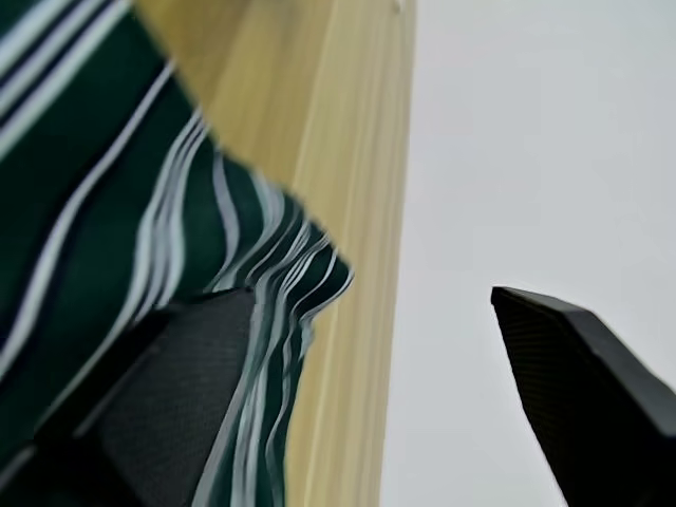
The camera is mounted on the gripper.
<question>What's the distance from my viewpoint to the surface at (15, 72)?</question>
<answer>0.075 m</answer>
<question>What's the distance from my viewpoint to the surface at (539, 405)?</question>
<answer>0.073 m</answer>
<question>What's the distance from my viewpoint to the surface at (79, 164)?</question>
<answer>0.087 m</answer>
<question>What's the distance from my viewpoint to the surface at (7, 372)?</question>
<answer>0.075 m</answer>
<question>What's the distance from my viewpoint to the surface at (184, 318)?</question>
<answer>0.066 m</answer>
